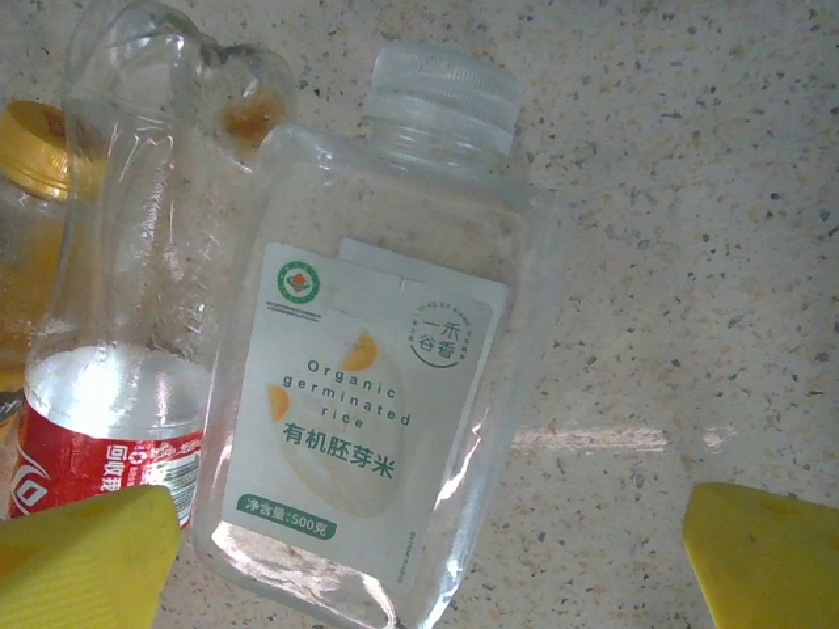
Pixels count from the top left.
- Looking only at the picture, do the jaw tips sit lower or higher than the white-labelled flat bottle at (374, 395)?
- Lower.
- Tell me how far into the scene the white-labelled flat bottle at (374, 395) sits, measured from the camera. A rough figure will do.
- About 13 centimetres.
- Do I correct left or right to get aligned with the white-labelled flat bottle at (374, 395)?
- Left.
